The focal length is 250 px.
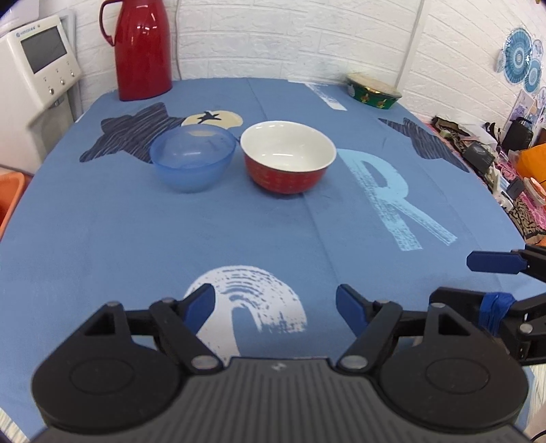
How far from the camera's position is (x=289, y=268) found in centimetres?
23.3

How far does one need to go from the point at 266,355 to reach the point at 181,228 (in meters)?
0.148

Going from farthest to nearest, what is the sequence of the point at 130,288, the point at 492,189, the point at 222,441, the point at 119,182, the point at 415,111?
1. the point at 415,111
2. the point at 492,189
3. the point at 119,182
4. the point at 130,288
5. the point at 222,441

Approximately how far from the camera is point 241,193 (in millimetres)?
288

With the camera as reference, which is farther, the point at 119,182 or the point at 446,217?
the point at 446,217

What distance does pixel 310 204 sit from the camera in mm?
292

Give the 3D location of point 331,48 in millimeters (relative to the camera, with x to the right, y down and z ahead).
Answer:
(136, -493, 570)

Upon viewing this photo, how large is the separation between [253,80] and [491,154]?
0.900 metres

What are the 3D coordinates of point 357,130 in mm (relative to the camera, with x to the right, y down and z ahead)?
(147, -187, 454)

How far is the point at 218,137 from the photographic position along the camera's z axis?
0.302 m

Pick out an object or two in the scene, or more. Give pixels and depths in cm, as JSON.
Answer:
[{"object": "green tin", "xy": [373, 91], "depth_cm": 53.9}, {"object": "blue tablecloth", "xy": [137, 239], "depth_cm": 22.5}, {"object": "red thermos jug", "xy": [142, 47], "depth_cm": 37.6}, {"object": "translucent blue bowl", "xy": [193, 158], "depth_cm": 31.9}]

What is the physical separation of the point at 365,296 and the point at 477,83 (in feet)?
3.585

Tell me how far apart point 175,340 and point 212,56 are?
2.208 ft

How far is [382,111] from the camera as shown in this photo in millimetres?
572

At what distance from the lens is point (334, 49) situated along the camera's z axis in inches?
22.59

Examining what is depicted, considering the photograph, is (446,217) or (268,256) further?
(446,217)

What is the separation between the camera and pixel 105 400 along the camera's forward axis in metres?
0.036

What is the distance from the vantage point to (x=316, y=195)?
0.304m
